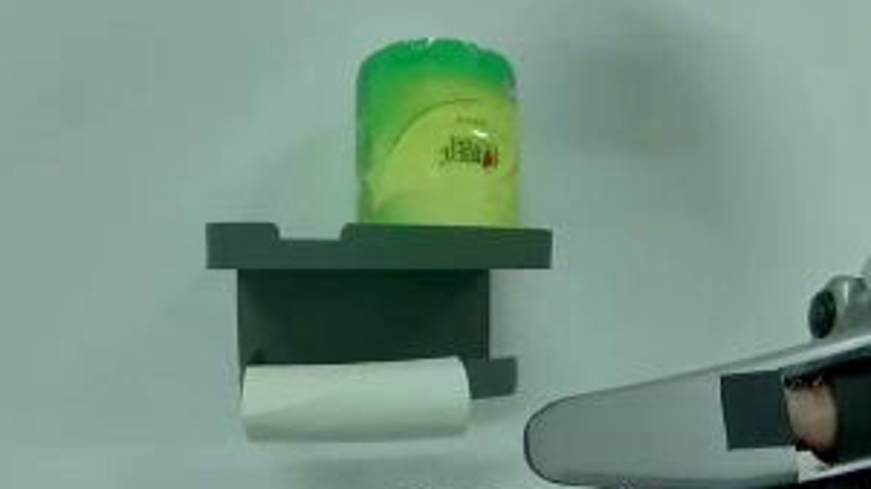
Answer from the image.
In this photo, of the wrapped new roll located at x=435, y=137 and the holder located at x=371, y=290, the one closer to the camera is the wrapped new roll.
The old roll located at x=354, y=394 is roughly 3 cm across.
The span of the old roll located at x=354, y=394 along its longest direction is 10 cm.
